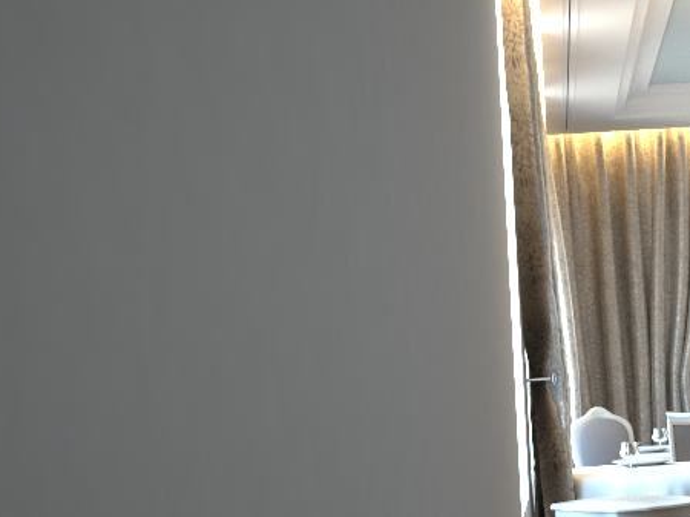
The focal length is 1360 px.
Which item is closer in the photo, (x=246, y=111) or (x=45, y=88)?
(x=45, y=88)

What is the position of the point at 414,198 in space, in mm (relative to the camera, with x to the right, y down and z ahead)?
(111, -95, 2155)

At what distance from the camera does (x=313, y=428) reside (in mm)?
1183

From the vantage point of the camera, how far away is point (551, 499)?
809 centimetres

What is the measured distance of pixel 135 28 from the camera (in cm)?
73

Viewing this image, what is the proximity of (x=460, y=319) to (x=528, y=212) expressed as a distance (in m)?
5.07

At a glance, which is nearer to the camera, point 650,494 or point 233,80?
point 233,80

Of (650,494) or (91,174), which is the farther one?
(650,494)

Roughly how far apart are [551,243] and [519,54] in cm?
119

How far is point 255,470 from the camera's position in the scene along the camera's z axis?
3.14ft

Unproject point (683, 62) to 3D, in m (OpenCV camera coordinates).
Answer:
(3.12, -1.82, 12.30)

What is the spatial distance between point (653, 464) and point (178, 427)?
8521 millimetres

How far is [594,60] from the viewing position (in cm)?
1109

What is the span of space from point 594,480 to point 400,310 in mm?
6546

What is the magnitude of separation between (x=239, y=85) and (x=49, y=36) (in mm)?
366

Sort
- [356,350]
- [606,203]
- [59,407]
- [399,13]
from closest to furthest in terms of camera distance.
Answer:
1. [59,407]
2. [356,350]
3. [399,13]
4. [606,203]

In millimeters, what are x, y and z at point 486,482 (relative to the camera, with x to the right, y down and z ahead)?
(388, 611, 3707)

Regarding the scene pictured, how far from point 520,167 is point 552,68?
3.57 metres

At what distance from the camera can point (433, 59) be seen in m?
2.66

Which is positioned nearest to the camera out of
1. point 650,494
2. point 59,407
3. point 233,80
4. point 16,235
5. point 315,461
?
point 16,235

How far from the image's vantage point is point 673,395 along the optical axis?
1379cm

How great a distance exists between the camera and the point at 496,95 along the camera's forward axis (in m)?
5.99

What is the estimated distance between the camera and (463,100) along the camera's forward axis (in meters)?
3.59
